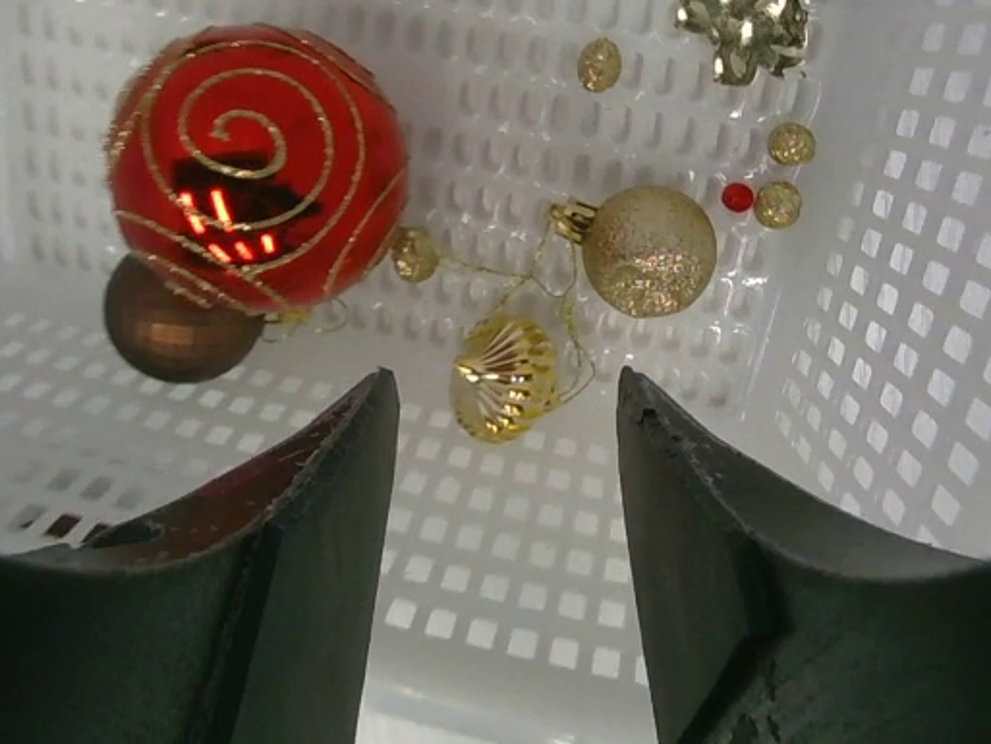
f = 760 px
fingertips—the brown bauble at pixel [176, 339] distance in millimetres?
Roughly 123 mm
